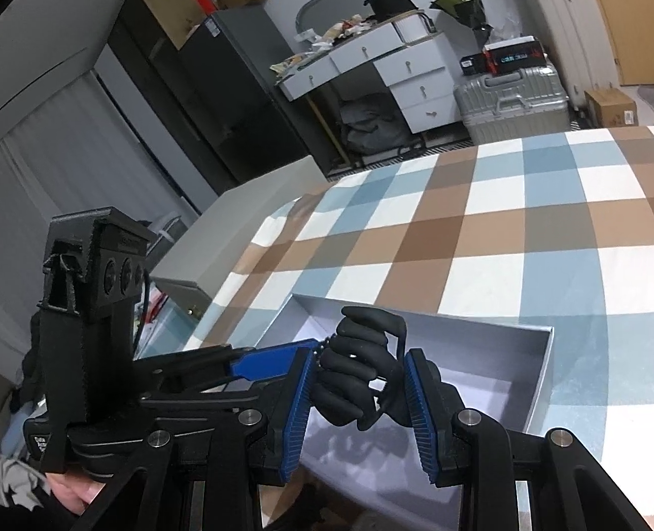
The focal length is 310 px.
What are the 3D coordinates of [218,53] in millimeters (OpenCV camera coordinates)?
(-738, -1360, 1594)

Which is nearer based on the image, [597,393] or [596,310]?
[597,393]

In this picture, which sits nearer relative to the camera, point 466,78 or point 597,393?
point 597,393

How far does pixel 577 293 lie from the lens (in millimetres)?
161

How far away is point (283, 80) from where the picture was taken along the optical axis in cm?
165.1

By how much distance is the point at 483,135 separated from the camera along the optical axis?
1.133 meters

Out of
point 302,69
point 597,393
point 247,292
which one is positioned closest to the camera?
point 597,393

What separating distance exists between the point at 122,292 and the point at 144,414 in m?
0.057

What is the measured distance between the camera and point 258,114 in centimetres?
188.5

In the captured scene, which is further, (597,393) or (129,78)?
(129,78)

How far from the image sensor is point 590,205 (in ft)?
0.655

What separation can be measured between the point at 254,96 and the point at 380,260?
6.209 feet

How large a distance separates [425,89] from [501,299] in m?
1.504

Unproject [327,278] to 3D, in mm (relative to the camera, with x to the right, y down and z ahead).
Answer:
(1, 15, 345)

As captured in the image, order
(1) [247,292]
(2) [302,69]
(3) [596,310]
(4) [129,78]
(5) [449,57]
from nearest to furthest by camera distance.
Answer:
(3) [596,310] < (1) [247,292] < (5) [449,57] < (2) [302,69] < (4) [129,78]

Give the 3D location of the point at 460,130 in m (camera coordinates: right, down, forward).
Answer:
(0.685, -0.720, 1.429)

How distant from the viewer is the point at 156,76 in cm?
198.1

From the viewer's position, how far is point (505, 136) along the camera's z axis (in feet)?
3.522

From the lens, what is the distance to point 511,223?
0.806 feet

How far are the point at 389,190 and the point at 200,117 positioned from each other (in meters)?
2.344

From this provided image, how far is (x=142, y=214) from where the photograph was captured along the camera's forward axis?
2.895 m

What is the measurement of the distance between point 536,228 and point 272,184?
51.7 cm

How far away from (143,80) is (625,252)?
314.3 centimetres
